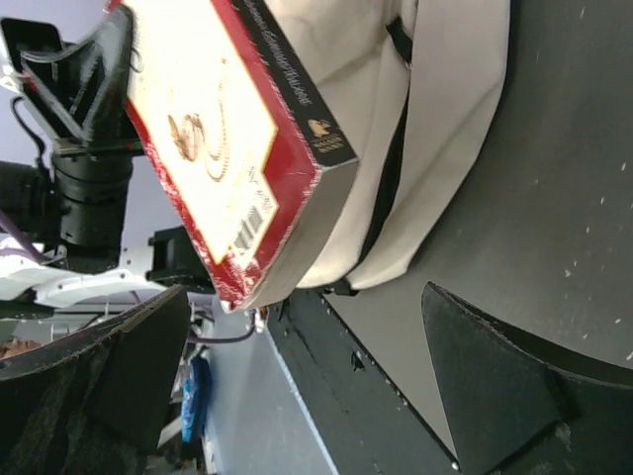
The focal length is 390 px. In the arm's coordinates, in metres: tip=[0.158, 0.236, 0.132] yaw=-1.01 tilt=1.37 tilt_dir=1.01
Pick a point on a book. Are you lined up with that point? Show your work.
Book: at (253, 158)
Where the gripper would land, going straight down: (522, 301)
Gap right in the picture ~ 0.004 m
Gap up in the picture ~ 0.049 m
Picture right, in the arm's axes = (cos(yaw), sin(yaw)) = (cos(-1.01), sin(-1.01)) = (0.532, -0.847)
Picture up, in the arm's axes = (-sin(yaw), cos(yaw)) = (0.847, 0.532)
Move = gap right * picture right + gap up * picture up = 0.004 * (0.532, -0.847) + 0.049 * (0.847, 0.532) = (0.044, 0.023) m
New position = tip + move = (0.158, 0.236) + (0.044, 0.023) = (0.202, 0.259) m
Length of the move = sqrt(0.044**2 + 0.023**2) = 0.050 m
Lined up (within 0.02 m)? 0.050 >= 0.02, so no
